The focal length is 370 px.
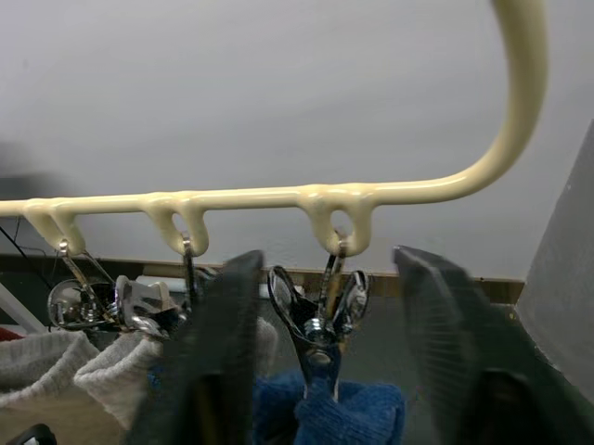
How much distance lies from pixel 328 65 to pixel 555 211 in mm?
583

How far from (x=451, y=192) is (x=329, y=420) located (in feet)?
0.260

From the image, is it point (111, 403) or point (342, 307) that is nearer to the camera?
point (342, 307)

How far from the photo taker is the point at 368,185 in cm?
10.4

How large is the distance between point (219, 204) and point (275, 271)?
0.098 feet

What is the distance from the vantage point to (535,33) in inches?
2.77

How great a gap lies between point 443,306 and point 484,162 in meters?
0.040

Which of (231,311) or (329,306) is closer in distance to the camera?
(231,311)

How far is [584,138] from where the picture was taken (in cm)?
70.3

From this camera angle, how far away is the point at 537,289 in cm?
86.8

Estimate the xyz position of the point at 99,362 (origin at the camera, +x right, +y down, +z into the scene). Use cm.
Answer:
(-8.1, 5.8, 14.4)

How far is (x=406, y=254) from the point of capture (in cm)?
10.9

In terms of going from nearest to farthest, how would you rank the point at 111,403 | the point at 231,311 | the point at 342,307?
the point at 231,311, the point at 342,307, the point at 111,403

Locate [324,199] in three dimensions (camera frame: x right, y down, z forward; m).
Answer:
(0.007, -0.006, 0.106)

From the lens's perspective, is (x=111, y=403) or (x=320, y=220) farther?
(x=111, y=403)

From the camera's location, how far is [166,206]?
11.9cm

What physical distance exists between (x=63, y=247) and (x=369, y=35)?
2.218ft

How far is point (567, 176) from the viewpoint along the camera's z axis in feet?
2.489

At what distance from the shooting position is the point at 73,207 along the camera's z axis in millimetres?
143

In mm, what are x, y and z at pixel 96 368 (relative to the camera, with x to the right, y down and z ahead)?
(-81, 59, 141)

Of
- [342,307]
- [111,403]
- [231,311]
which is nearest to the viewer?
[231,311]

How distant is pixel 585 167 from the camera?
2.250 feet

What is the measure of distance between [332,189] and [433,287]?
0.040 meters
